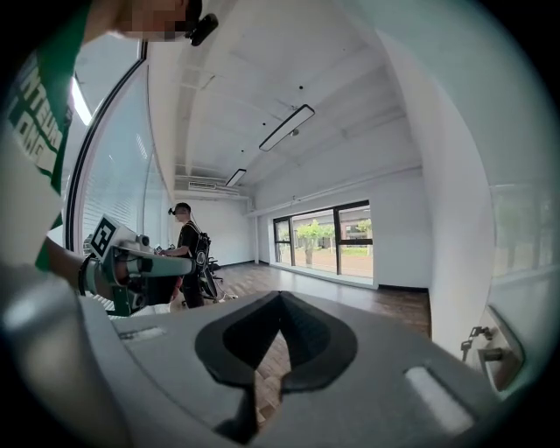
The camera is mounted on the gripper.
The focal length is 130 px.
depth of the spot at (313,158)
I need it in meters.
3.097 m

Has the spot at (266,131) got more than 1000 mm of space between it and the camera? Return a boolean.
True

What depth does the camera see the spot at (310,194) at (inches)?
114.5 in

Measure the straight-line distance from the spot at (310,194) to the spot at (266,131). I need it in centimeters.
167.8 cm

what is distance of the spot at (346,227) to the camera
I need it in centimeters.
284.0 cm

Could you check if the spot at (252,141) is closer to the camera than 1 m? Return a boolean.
False

